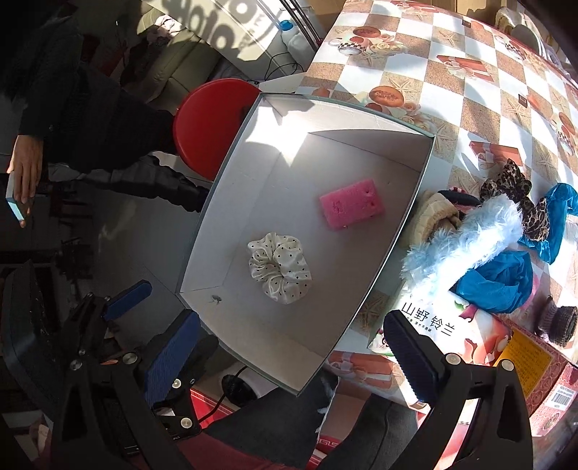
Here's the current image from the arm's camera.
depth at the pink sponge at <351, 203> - 25.2cm
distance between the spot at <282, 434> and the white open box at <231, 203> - 35.5cm
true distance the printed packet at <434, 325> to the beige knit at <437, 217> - 10.4cm
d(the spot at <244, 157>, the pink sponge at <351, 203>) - 14.3cm
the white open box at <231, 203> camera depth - 28.2cm
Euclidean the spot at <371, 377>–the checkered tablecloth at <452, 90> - 43.0cm
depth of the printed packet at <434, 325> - 17.4cm
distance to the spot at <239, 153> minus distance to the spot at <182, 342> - 16.1cm
